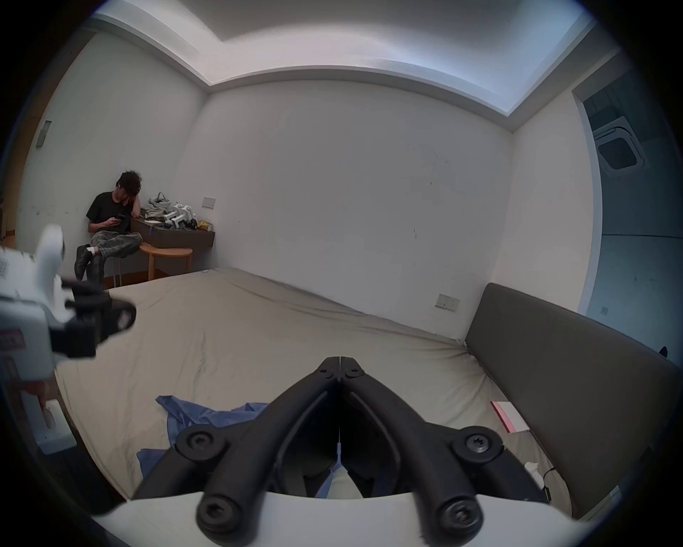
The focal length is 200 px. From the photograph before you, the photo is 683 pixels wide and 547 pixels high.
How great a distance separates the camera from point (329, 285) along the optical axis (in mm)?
1459

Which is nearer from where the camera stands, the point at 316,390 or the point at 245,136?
the point at 316,390

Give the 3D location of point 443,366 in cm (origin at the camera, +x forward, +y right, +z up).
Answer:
(90.6, 53.7, -48.6)

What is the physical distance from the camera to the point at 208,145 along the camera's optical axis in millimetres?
1496

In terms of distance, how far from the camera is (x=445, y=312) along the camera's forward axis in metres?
1.339

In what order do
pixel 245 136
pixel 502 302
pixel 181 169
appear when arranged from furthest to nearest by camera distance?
pixel 181 169
pixel 245 136
pixel 502 302

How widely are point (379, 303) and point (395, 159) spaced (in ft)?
3.449

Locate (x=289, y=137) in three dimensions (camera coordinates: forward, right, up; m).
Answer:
(1.368, -0.422, 1.109)

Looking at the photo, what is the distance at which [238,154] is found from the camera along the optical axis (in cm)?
145.4

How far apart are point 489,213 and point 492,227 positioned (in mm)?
106

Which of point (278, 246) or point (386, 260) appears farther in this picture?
point (278, 246)

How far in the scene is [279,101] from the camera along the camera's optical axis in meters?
1.337

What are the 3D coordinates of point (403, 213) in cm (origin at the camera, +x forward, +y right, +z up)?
(131.2, 43.1, 42.0)

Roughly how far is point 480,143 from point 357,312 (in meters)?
1.657

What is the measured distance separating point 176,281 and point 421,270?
159.1 cm

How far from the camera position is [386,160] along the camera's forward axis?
1283 millimetres

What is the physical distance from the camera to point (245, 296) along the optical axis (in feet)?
3.614

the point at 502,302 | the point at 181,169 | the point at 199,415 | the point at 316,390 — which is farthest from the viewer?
the point at 181,169

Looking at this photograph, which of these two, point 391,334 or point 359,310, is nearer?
point 391,334

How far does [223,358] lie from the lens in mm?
563

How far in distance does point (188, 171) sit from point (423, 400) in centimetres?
268.3

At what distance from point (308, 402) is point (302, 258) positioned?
1.436 meters

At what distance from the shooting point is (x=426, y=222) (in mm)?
1294
